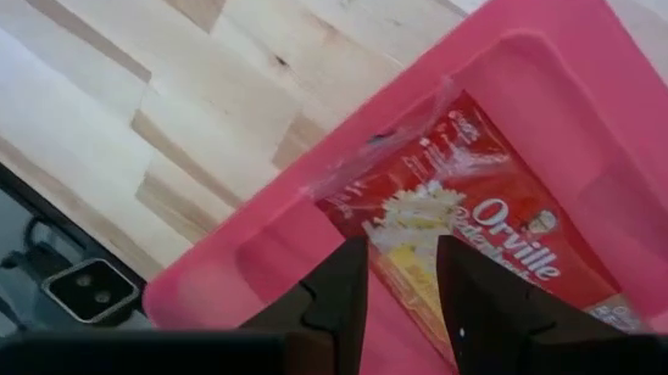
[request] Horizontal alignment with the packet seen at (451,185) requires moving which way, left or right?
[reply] Right.
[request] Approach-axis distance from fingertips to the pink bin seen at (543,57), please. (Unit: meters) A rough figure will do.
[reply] 0.12 m ahead.
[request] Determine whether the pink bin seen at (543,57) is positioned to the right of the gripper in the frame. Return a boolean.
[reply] True
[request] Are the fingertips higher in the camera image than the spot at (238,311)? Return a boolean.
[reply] True.
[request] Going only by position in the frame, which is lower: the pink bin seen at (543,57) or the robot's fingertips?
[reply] The robot's fingertips are lower in the frame.
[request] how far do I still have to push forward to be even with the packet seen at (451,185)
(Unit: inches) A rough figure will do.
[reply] Around 4 in forward.
